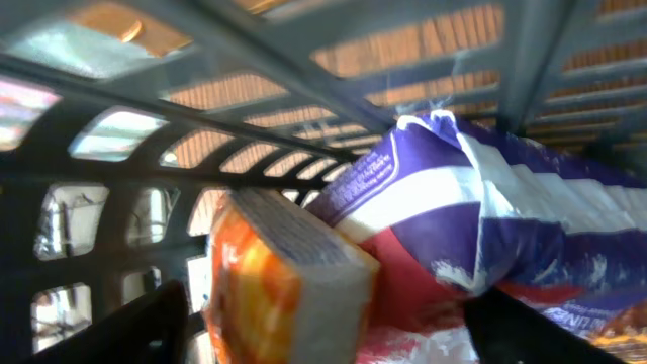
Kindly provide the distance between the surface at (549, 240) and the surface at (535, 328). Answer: 2.3 cm
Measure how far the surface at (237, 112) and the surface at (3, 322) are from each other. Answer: 8.0 cm
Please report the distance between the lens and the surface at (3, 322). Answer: 8.3 cm
